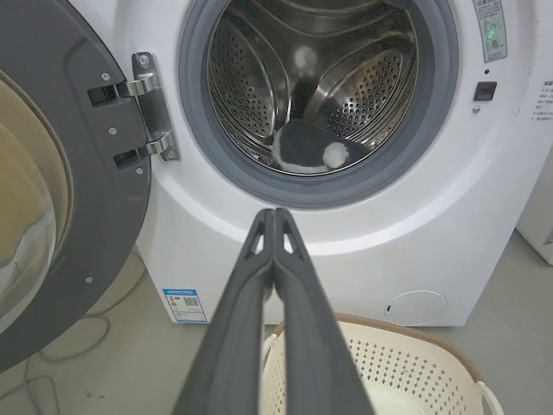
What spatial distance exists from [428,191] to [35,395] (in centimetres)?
81.6

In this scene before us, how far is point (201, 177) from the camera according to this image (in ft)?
1.40

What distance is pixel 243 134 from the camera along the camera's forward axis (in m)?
0.48

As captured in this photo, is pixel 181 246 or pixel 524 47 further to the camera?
pixel 181 246

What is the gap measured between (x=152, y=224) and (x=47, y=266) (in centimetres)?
18.9

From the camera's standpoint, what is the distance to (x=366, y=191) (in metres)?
0.41

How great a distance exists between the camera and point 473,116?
0.34 metres

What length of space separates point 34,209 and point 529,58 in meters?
0.51

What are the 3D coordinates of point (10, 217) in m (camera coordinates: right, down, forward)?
(-0.210, 0.008, 0.215)

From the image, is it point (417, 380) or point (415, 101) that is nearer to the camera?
point (415, 101)

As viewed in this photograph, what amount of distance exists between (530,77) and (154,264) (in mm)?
609

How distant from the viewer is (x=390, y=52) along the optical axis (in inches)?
15.21

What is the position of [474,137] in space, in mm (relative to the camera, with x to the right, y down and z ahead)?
(260, -92, 359)

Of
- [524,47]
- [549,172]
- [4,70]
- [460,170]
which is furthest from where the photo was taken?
[549,172]

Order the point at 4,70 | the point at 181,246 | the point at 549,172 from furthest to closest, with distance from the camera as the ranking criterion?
the point at 549,172
the point at 181,246
the point at 4,70

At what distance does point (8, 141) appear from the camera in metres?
0.20

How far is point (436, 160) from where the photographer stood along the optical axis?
1.254 feet

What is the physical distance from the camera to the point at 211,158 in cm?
40.5

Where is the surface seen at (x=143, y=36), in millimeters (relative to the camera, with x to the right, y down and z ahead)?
(-158, -203, 321)

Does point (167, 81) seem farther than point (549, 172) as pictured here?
No

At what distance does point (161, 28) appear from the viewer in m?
0.32

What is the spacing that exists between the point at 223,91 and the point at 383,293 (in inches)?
17.51

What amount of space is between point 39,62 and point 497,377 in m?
0.81
